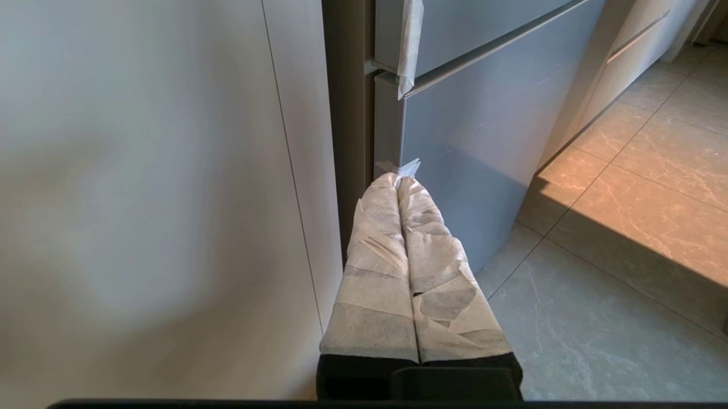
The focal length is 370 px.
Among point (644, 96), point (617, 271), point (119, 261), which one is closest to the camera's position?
point (119, 261)

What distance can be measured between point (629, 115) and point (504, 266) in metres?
1.227

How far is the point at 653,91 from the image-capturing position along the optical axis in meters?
1.953

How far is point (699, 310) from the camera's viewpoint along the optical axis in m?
1.078

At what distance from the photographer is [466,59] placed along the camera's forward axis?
0.461 m

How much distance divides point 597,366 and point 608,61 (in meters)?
1.029

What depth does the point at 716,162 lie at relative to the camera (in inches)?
60.79

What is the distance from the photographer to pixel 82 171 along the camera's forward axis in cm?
28.4

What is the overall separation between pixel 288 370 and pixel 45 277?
0.512 metres

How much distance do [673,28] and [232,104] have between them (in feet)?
8.310

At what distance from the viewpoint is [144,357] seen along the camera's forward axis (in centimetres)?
43.3

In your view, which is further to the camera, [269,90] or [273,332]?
[273,332]

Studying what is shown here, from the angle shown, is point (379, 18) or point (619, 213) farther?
point (619, 213)

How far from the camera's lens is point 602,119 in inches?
70.27

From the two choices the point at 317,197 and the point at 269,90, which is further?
the point at 317,197

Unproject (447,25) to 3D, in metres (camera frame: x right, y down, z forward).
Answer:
(0.093, -0.195, 0.394)

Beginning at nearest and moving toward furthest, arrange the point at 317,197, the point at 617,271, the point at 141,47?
the point at 141,47 → the point at 317,197 → the point at 617,271

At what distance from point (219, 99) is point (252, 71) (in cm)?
4.0

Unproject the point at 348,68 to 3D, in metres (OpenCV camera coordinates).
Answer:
(-0.014, -0.163, 0.432)

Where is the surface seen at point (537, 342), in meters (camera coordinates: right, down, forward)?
(0.489, 0.370, 1.020)

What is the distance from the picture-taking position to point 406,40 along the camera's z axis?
0.355 m

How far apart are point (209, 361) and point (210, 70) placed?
41.0cm

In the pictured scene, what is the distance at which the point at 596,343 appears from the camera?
3.331 ft
